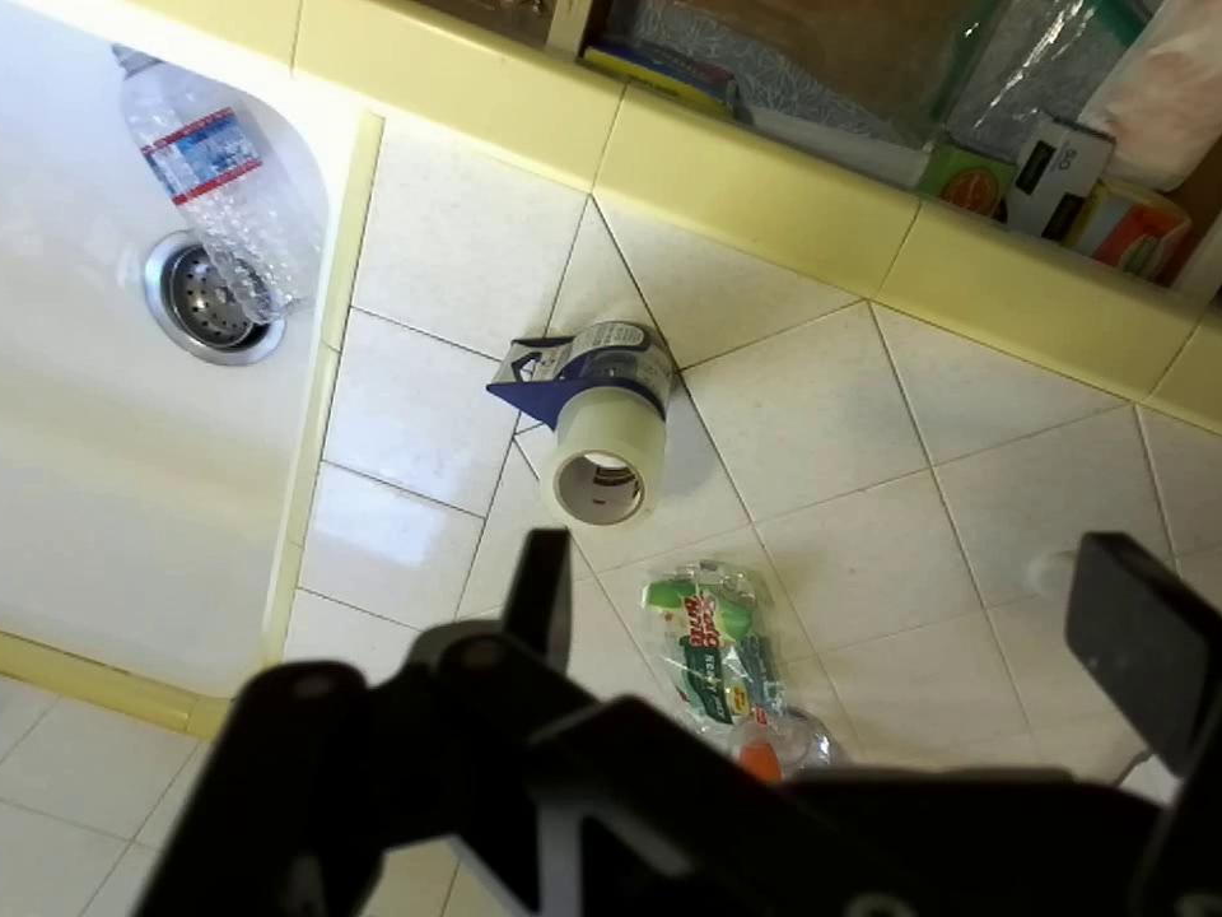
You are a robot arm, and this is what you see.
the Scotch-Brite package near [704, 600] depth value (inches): 22.5
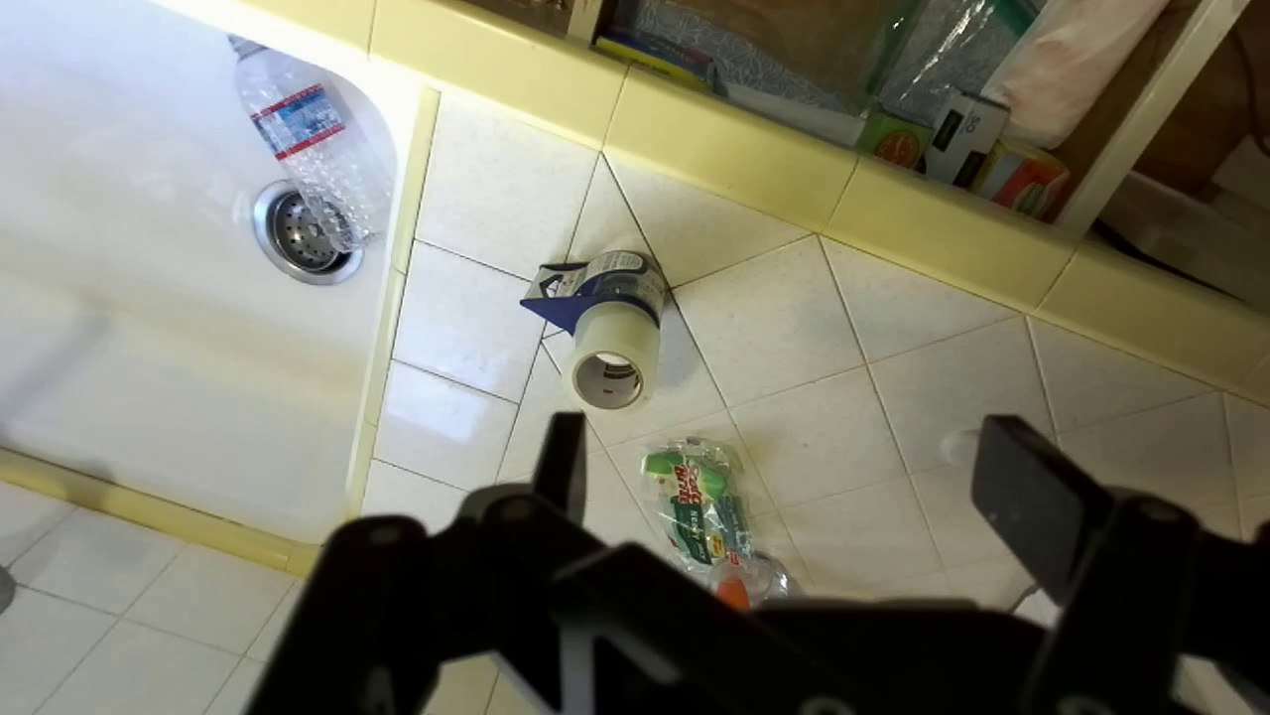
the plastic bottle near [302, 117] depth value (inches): 24.4
